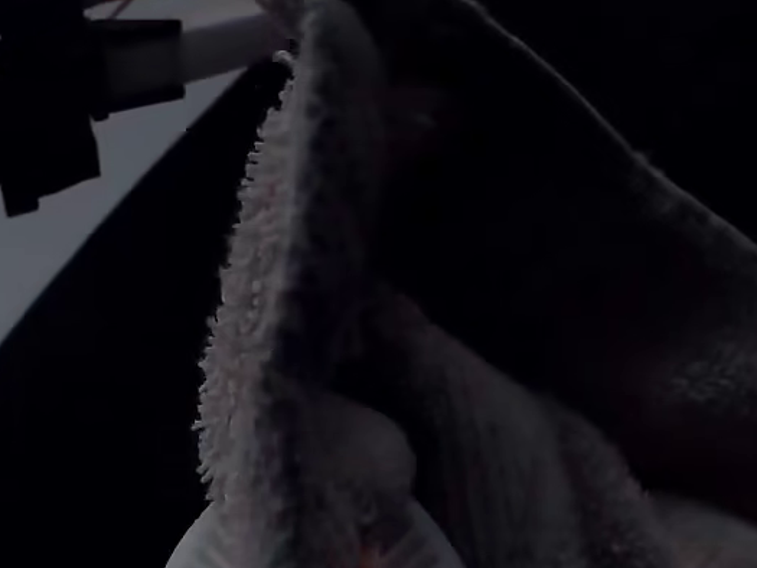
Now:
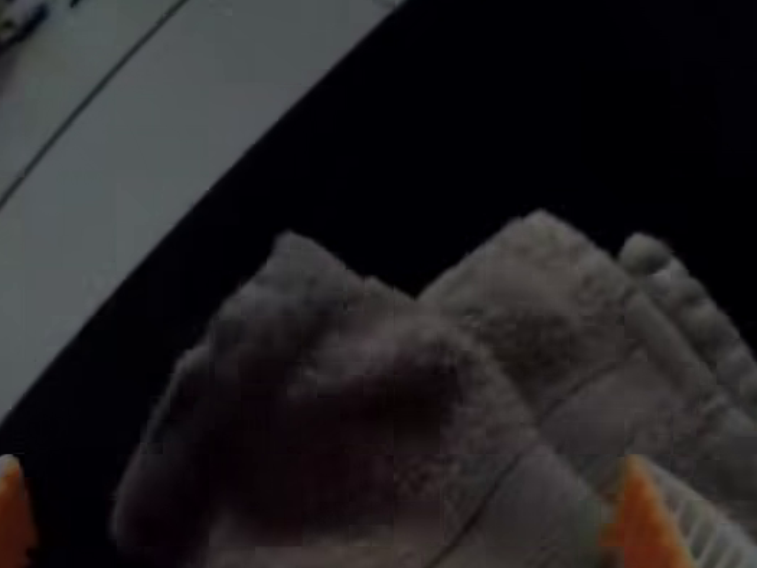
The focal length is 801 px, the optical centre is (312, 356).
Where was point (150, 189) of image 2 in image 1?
[127, 141]
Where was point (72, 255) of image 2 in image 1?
[55, 204]
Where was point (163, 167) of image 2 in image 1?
[138, 123]
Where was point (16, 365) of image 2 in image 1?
[6, 302]
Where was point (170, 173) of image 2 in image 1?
[145, 127]
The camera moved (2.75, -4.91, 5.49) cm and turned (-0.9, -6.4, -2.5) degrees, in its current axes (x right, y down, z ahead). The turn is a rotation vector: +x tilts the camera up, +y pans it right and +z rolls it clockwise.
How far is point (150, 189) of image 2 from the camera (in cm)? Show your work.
Same point in image 1: (127, 141)
Lens distortion: too large to triangulate
Estimated depth ≈ 36.9 cm
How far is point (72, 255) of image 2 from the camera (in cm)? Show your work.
Same point in image 1: (55, 204)
Lens distortion: too large to triangulate
Estimated depth ≈ 39.5 cm
